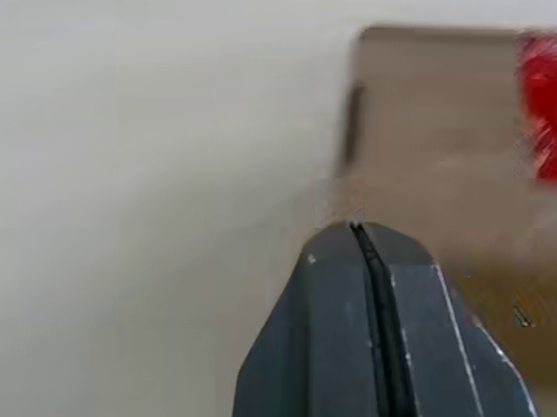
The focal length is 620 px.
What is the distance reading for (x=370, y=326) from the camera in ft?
0.212

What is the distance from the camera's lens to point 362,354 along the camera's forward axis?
0.061m

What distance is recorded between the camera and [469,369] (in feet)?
0.198

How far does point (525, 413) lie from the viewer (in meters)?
0.058

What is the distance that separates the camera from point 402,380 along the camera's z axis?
5.9 centimetres
